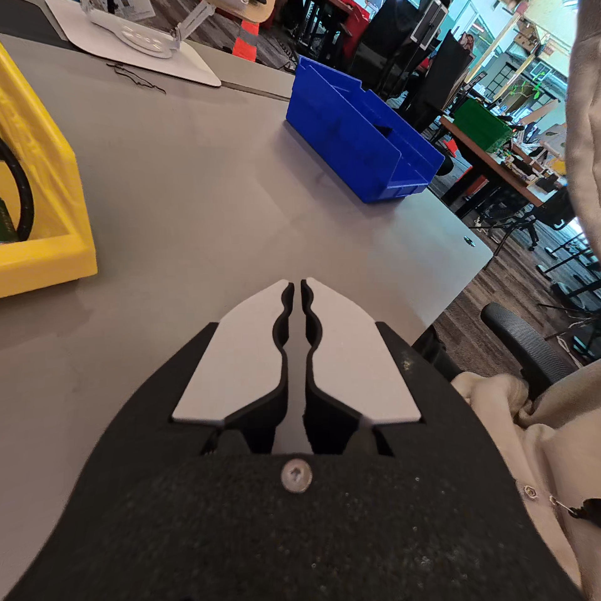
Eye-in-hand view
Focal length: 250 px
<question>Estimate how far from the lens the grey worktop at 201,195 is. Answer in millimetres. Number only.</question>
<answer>298</answer>
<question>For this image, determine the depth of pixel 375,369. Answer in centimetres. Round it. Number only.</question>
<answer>8</answer>
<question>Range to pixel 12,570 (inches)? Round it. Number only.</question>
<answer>4</answer>
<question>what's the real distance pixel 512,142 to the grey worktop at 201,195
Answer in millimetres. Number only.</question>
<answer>2912</answer>
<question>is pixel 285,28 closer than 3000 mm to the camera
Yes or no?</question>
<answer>No</answer>
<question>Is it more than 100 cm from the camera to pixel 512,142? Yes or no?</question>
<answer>Yes</answer>
